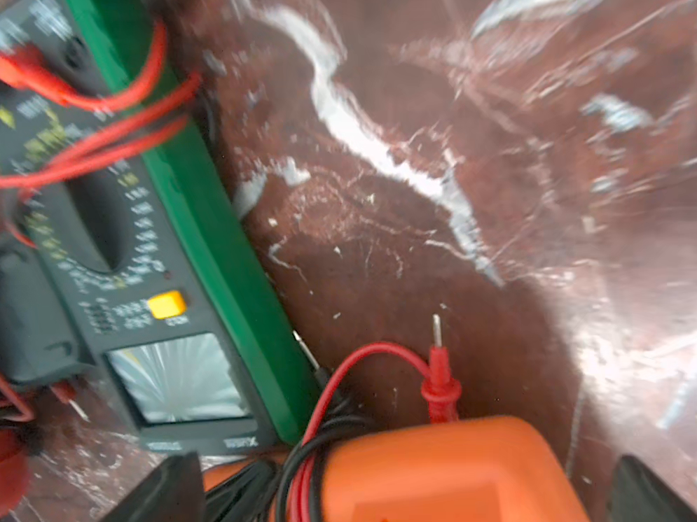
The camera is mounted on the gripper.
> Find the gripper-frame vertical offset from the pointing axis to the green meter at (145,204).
2 centimeters up
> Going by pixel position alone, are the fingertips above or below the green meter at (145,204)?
below
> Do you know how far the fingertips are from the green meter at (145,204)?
12 centimeters
